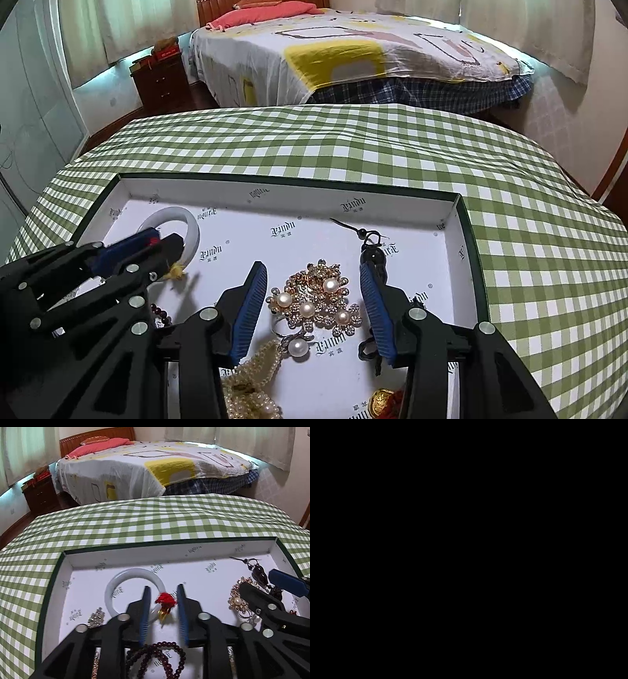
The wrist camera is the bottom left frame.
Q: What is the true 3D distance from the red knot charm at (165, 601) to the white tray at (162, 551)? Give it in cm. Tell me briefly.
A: I'd say 7.1 centimeters.
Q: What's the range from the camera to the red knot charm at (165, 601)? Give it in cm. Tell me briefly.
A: Roughly 12.0 centimeters.
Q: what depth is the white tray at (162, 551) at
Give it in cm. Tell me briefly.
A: Maybe 17.5 centimeters.
